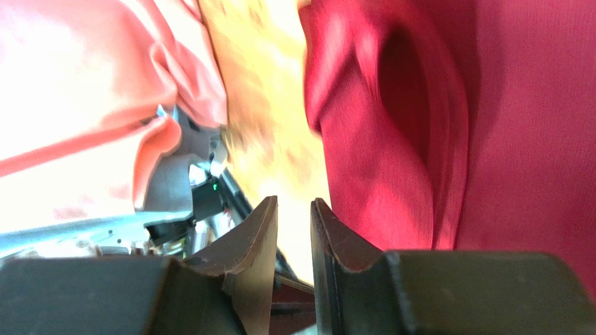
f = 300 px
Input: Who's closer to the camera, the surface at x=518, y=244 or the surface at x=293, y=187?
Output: surface at x=518, y=244
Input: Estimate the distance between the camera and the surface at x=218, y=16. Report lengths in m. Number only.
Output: 0.286
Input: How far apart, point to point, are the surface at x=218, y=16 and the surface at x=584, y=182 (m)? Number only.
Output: 0.295
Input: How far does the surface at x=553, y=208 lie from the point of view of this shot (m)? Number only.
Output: 0.092
